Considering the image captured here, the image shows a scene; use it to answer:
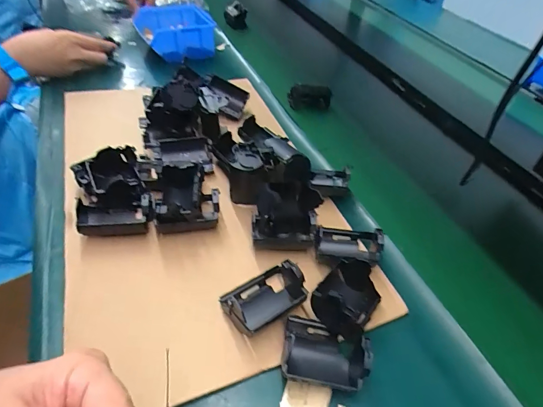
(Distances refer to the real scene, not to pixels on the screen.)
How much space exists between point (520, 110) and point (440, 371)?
856 millimetres

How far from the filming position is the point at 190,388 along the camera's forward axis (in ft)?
0.94

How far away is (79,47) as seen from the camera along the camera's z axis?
62.7cm

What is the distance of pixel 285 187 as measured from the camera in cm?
40.1

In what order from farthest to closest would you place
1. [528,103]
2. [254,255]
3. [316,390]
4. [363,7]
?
[363,7], [528,103], [254,255], [316,390]

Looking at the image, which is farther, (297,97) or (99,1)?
(99,1)

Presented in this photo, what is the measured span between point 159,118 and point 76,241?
0.655 ft

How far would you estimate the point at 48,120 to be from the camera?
55.1 centimetres

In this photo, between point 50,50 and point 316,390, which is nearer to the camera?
point 316,390

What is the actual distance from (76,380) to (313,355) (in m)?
0.18

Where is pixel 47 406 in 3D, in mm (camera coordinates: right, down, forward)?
(-99, 91, 168)

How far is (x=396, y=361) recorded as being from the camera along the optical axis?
31.7cm

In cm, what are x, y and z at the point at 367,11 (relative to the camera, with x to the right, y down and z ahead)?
(37.2, -73.8, 134.9)

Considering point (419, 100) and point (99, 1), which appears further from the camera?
point (99, 1)

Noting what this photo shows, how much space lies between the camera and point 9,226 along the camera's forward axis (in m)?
0.73

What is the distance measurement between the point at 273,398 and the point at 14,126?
673mm

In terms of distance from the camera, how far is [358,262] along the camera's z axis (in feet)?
1.15

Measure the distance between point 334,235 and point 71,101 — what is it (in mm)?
516

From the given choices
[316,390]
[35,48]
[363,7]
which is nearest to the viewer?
[316,390]

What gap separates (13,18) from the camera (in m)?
1.27

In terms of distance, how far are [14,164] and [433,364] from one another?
75.9cm

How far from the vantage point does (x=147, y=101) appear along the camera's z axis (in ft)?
1.74

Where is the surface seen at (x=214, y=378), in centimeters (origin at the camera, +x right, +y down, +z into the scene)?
(-4.5, 14.2, 29.5)
